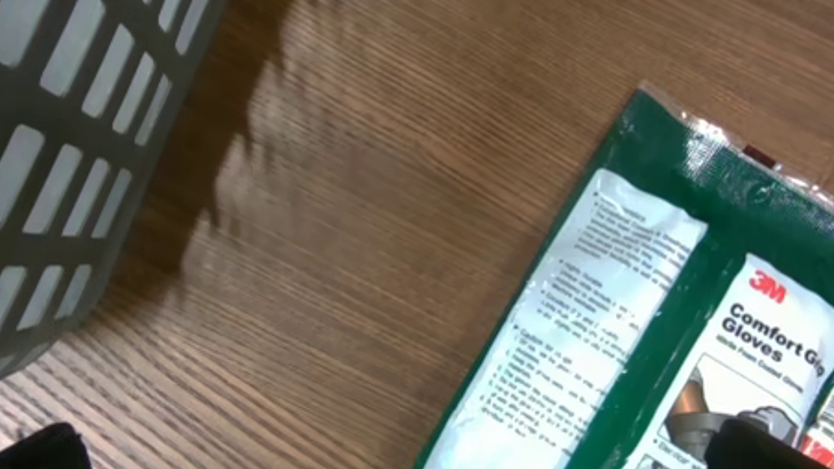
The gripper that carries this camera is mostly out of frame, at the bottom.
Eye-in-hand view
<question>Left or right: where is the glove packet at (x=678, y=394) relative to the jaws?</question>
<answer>right</answer>
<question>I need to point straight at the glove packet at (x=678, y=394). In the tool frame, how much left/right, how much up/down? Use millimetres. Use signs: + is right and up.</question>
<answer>112, -88</answer>
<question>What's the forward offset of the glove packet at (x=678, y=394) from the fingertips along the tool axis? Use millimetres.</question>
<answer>120</answer>
